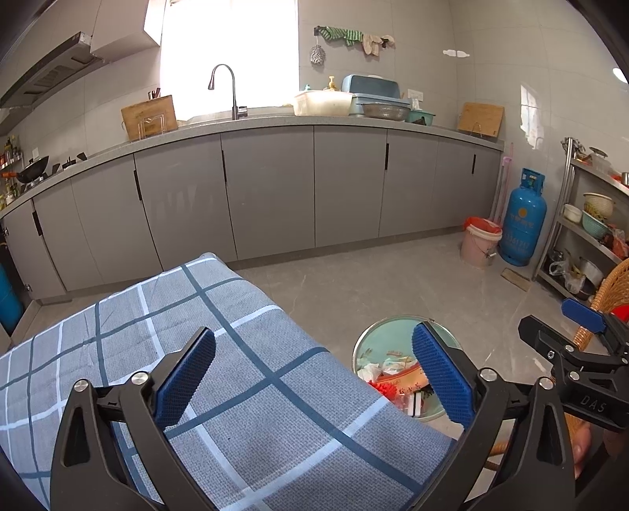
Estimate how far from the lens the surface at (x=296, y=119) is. 97.1 cm
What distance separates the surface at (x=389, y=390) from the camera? 36.9 cm
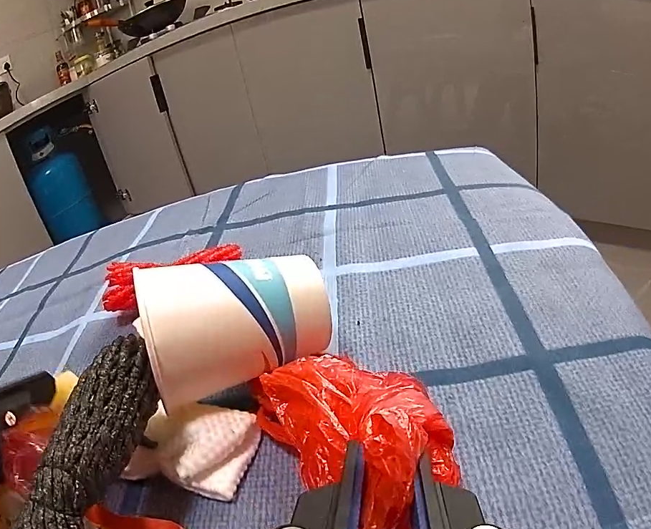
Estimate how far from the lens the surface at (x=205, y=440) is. 18.0 cm
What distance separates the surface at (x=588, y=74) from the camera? 85.8 cm
